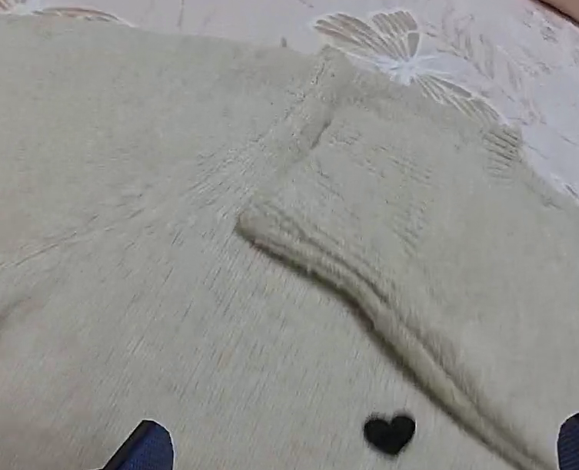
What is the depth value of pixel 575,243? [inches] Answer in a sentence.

The distance between the lens and pixel 575,243 is 10.5 inches.

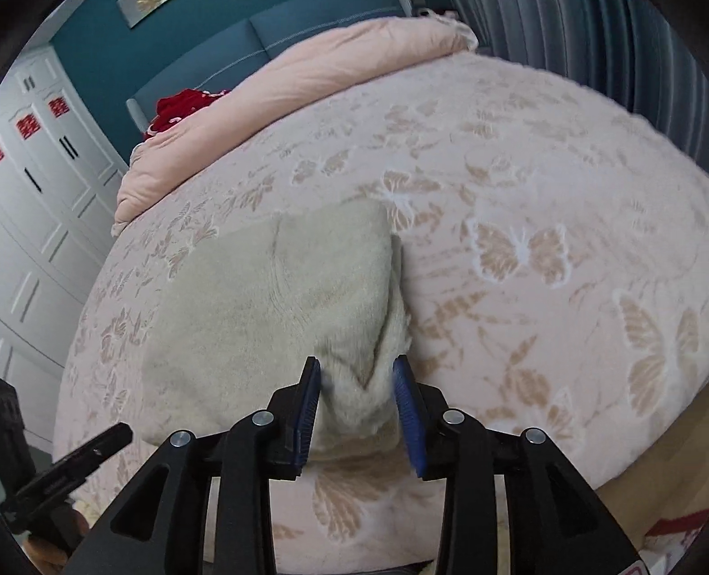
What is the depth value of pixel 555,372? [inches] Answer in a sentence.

The distance between the lens and pixel 555,372 is 6.3 inches.

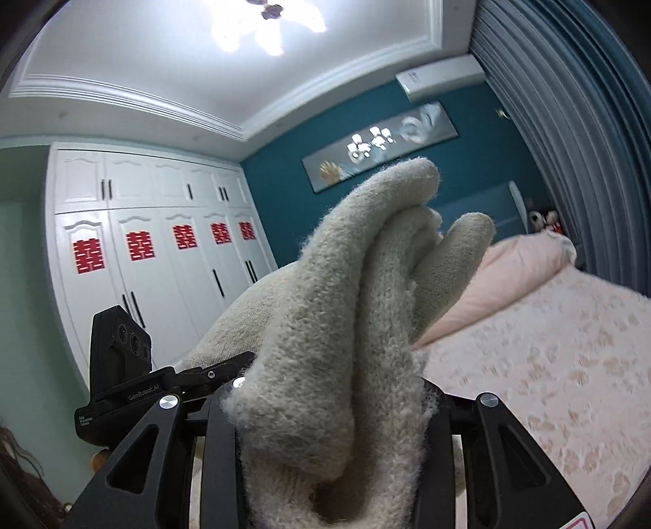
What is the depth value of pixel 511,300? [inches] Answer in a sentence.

The distance between the lens and pixel 511,300 is 40.6 inches.

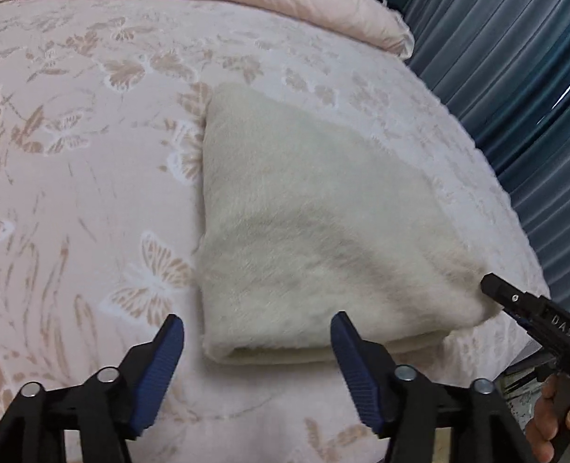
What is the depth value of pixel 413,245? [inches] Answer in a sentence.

The distance between the lens and pixel 413,245 is 8.8 inches.

